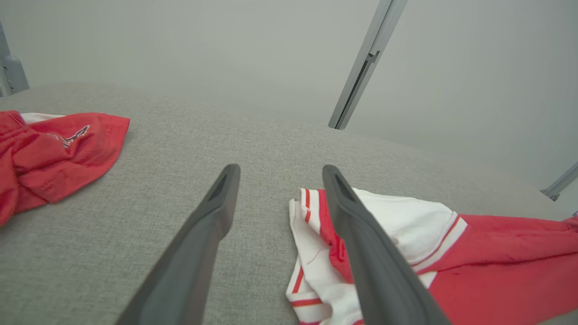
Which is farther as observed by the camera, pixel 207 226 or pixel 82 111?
pixel 82 111

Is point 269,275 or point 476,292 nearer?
point 269,275

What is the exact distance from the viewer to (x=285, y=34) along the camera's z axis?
0.597 meters

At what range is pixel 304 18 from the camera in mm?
578

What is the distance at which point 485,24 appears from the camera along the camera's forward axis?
601 millimetres

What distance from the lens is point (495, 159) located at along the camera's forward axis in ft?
2.830

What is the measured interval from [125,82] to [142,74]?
6.5 centimetres

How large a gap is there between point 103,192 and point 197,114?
18.5cm

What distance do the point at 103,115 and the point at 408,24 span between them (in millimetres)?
718

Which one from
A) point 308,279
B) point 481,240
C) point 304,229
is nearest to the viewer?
point 308,279

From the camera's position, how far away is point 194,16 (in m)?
0.563

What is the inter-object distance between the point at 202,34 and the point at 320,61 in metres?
0.330

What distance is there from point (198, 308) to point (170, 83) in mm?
739

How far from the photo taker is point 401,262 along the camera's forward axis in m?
0.061

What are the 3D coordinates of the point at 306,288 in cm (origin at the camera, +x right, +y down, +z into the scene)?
(1.2, 9.7, 16.1)

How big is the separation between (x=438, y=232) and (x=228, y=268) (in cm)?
18.8

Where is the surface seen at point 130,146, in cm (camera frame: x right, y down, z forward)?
(-17.2, -0.9, 23.6)

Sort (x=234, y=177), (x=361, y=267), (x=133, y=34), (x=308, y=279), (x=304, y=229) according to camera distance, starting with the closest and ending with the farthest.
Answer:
(x=361, y=267) → (x=234, y=177) → (x=308, y=279) → (x=304, y=229) → (x=133, y=34)

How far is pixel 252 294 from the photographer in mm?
152

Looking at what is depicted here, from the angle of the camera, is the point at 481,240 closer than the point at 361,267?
No

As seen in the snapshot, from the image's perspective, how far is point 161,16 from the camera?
22.09 inches

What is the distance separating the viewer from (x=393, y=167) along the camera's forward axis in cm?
34.3

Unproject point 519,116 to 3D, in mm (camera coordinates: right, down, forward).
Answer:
(819, -137, 760)
